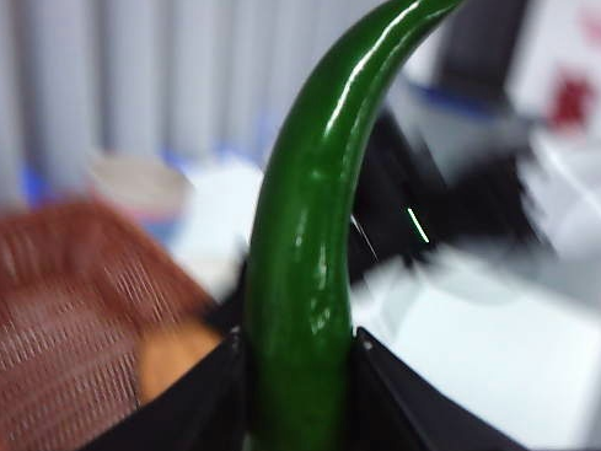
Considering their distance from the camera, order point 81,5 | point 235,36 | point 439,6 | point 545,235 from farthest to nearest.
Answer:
point 235,36
point 81,5
point 545,235
point 439,6

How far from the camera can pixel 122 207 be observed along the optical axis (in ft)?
2.48

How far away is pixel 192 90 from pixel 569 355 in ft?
2.63

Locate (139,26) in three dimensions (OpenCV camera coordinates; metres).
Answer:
(-0.262, -0.325, 0.919)

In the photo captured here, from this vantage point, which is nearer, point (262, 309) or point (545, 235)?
point (262, 309)

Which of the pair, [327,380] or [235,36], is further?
[235,36]

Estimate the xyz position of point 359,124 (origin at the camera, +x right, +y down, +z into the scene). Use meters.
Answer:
(0.013, -0.022, 0.123)

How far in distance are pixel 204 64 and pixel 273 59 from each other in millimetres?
200

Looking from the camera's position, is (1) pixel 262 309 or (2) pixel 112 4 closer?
(1) pixel 262 309

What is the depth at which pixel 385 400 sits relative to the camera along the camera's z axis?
95 mm

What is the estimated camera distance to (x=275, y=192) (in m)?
0.12

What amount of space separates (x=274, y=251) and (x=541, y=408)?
70.9 cm

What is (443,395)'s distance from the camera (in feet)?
0.32

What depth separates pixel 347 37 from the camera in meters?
0.13

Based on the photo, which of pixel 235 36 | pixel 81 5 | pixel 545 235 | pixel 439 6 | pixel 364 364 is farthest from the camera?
pixel 235 36

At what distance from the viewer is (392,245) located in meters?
0.36

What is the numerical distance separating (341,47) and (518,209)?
261mm

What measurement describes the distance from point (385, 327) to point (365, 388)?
0.70 m

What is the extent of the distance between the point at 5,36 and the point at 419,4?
2.608 feet

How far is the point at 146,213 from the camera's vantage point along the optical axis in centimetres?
76.9

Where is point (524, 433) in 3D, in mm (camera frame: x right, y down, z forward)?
(266, 248, 664)

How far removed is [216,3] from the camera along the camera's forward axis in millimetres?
1038

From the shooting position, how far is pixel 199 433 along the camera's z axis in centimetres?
8.5
